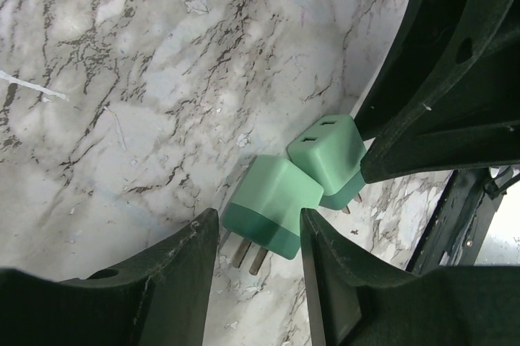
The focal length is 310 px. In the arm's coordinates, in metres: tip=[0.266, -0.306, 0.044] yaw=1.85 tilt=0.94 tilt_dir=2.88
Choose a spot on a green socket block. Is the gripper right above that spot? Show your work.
Green socket block: at (278, 190)
Where the gripper would land: (254, 214)
Error right in the image ≈ 0.013 m
Error up in the image ≈ 0.011 m
Image right, in the arm's axes = (cos(yaw), sin(yaw)) = (cos(1.85), sin(1.85)) = (-0.276, 0.961)
Image up, in the arm's axes = (-sin(yaw), cos(yaw)) = (-0.961, -0.276)
Move = error right · image right + error up · image up = 0.013 · (-0.276, 0.961) + 0.011 · (-0.961, -0.276) = (-0.014, 0.009) m
Goal = tip + move = (0.266, -0.306) + (-0.014, 0.009) = (0.252, -0.297) m
Distance to move = √((-0.014)² + 0.009²) = 0.017 m
Lined up (within 0.02 m)? 0.017 < 0.02, so yes
